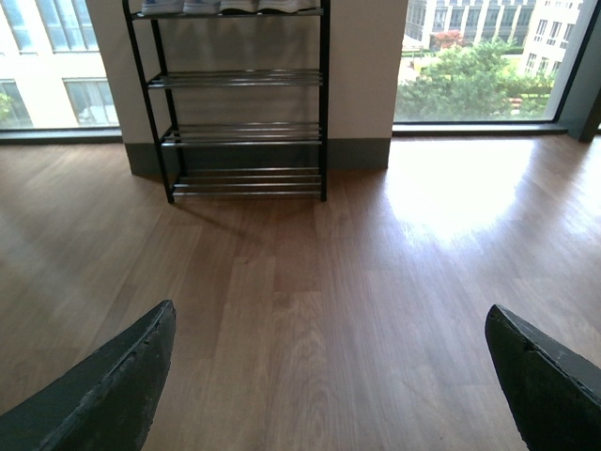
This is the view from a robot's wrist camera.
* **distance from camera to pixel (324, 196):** 47.3 inches
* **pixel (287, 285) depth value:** 33.8 inches
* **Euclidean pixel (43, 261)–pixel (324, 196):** 31.2 inches
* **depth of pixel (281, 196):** 48.5 inches
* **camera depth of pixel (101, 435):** 2.7 inches
